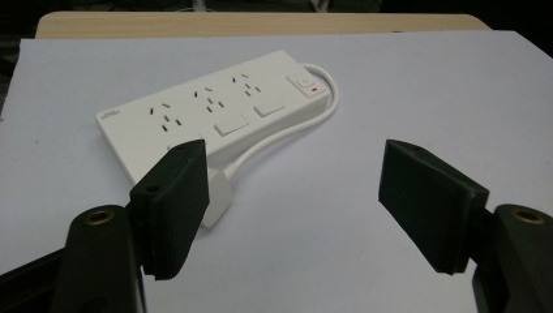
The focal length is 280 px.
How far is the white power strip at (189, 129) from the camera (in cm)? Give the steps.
Physical span ≈ 20.7 cm
Edges: (118, 155), (322, 83)
Span in pixels = √((322 - 118)² + (155 - 83)²) = 216 px
Distance = focal length · physical span / span in pixels = 280 · 20.7 / 216 = 26.8 cm
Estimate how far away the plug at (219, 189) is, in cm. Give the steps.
Physical span ≈ 4.0 cm
Edges: (216, 222), (221, 171)
Span in pixels = √((221 - 216)² + (222 - 171)²) = 51 px
Distance = focal length · physical span / span in pixels = 280 · 4.0 / 51 = 22.0 cm
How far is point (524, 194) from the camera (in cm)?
30.2
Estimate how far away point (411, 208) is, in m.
0.091
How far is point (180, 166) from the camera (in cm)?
8.7
